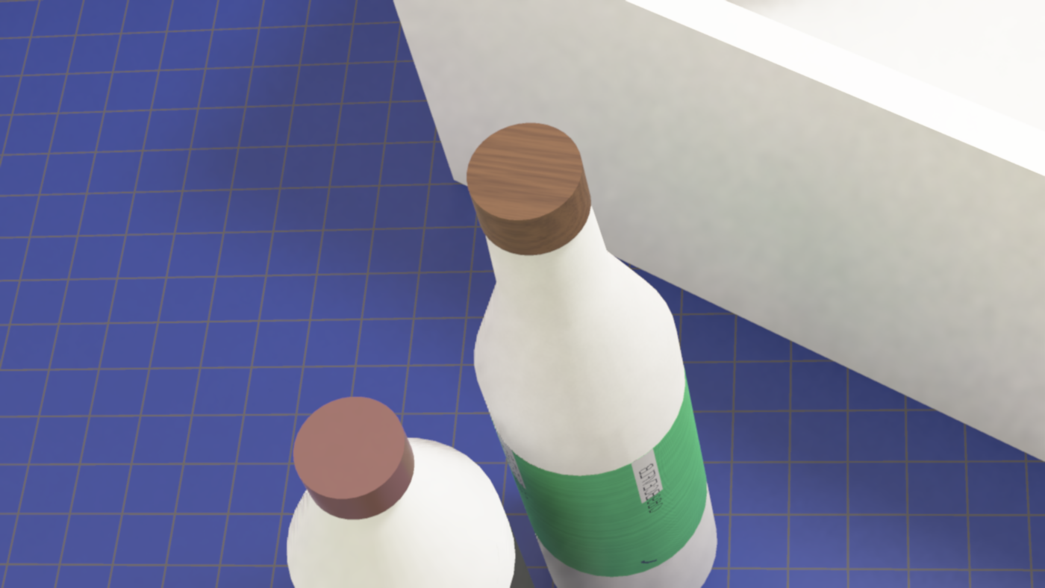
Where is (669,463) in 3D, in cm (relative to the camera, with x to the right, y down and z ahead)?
(4.5, 5.1, 64.2)

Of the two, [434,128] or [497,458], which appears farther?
[434,128]

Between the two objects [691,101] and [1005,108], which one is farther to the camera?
[1005,108]

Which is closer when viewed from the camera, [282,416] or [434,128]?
[282,416]

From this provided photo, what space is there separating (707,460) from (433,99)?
0.166m

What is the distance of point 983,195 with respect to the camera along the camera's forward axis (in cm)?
61.4

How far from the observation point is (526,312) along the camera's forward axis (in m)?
0.575

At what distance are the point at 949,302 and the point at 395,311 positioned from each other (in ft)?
0.730

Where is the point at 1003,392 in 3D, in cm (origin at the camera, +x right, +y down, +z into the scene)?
(16.0, 3.3, 70.5)

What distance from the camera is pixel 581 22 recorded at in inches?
26.39

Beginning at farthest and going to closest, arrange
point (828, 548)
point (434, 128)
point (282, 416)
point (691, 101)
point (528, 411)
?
point (434, 128) > point (282, 416) > point (828, 548) > point (691, 101) > point (528, 411)

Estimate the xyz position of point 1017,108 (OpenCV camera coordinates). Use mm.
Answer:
(186, -70, 800)

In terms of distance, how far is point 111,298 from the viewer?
0.826 metres

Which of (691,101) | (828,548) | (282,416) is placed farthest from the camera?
(282,416)

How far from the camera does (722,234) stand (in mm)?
732

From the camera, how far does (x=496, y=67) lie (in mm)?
730

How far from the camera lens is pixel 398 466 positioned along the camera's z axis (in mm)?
553

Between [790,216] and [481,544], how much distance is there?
17.0cm

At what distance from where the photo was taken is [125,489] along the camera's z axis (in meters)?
0.781

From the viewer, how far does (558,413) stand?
60.0cm

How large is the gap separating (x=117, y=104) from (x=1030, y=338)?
1.308ft

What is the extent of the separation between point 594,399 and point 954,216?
0.414ft

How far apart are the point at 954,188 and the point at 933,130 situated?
0.085ft
